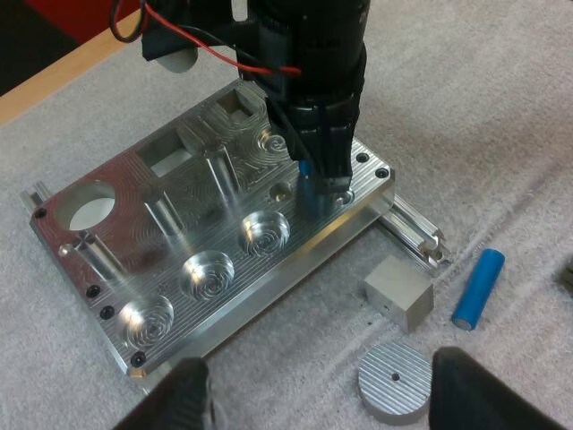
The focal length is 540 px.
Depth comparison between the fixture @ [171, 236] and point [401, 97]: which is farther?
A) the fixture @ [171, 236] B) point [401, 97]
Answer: B
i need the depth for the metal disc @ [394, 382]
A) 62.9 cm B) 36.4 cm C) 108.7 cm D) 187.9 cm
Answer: B
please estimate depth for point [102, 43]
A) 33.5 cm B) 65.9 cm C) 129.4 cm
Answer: B
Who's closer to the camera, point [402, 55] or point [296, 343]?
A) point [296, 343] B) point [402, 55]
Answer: A
